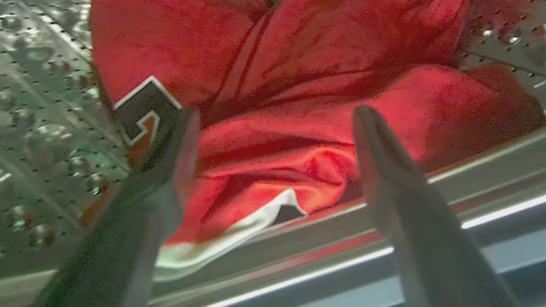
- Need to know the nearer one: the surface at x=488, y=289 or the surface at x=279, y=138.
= surface at x=488, y=289
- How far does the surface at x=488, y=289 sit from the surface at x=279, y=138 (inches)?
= 5.1
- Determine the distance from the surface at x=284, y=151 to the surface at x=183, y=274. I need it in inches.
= 2.6
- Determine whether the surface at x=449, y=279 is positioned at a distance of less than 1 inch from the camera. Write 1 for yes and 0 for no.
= 0
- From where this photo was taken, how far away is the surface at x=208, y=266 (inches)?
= 6.9
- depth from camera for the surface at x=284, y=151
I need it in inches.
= 7.2
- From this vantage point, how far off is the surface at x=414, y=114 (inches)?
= 7.6
